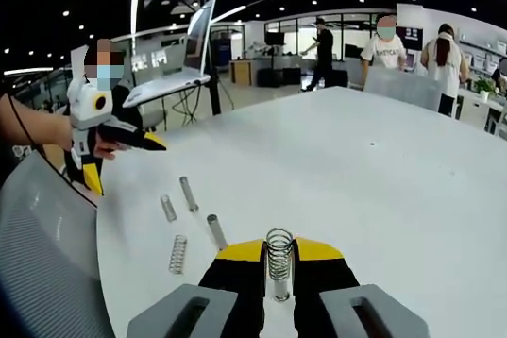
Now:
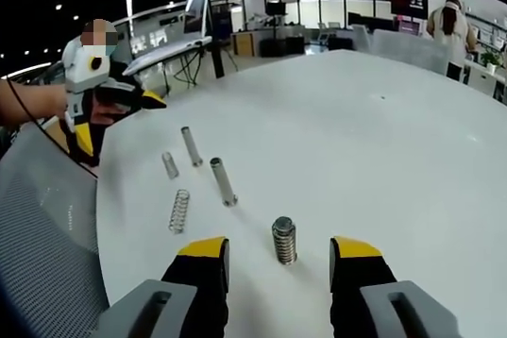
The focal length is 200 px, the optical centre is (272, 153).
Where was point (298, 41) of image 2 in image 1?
[295, 72]
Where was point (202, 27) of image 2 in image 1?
[201, 64]
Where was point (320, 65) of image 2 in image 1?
[315, 105]
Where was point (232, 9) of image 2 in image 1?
[232, 36]
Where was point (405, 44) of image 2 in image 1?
[399, 81]
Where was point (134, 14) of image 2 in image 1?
[137, 32]
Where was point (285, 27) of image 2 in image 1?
[283, 57]
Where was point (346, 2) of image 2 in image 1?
[343, 33]
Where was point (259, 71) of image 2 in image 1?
[254, 110]
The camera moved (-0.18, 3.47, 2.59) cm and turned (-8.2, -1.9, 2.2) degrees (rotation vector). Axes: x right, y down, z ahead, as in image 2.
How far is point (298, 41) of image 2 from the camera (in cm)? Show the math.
Same point in image 1: (295, 72)
Lens distortion: too large to triangulate
Depth by eye ~ 461.1 cm
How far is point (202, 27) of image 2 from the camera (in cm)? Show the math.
Same point in image 1: (201, 64)
Lens distortion: too large to triangulate
Depth by eye ~ 44.8 cm
